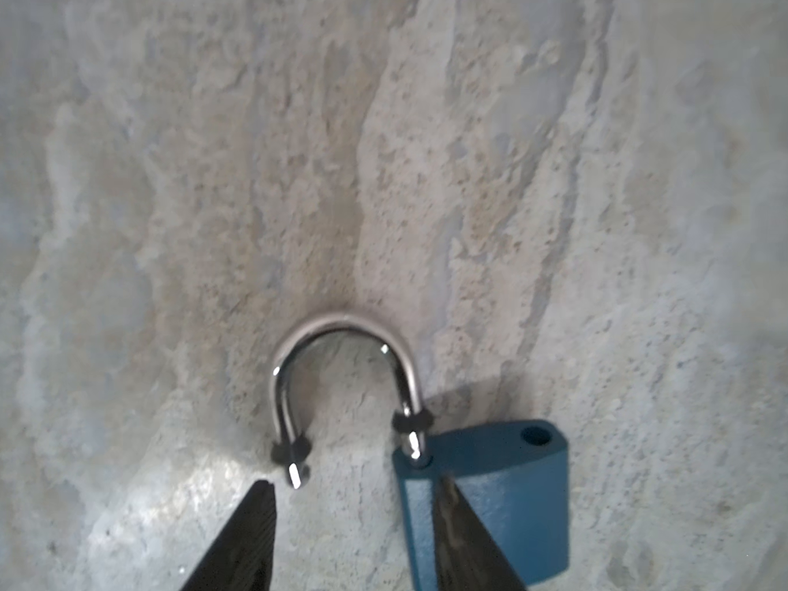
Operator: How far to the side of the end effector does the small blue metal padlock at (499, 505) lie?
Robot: 0.040 m to the right, roughly.
